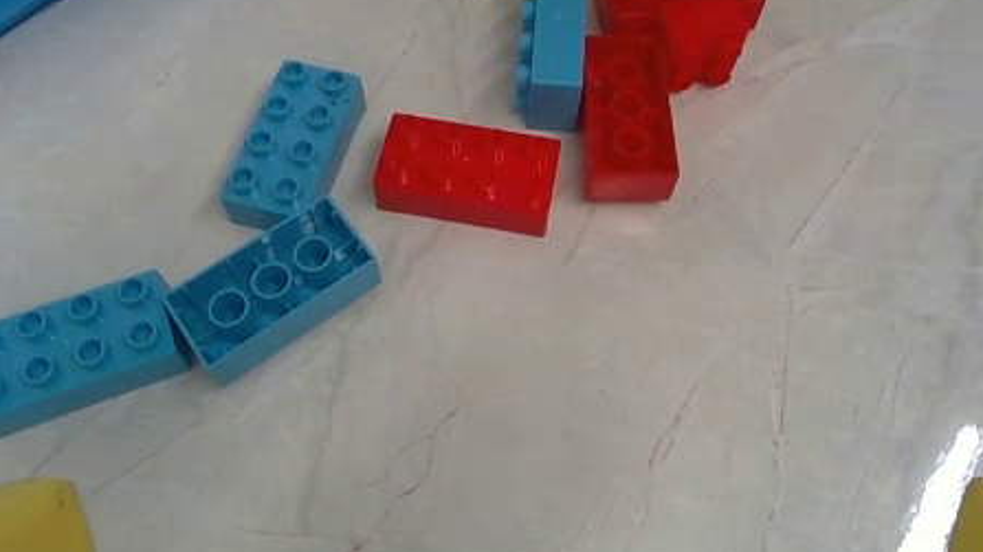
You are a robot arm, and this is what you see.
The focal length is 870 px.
**Question:** How far forward of the tool tip is the flat red brick, along the tool axis?
**Answer:** About 21.4 cm.

**Question:** does the gripper need to shift left to line up with the flat red brick
Yes or no?
**Answer:** Yes.

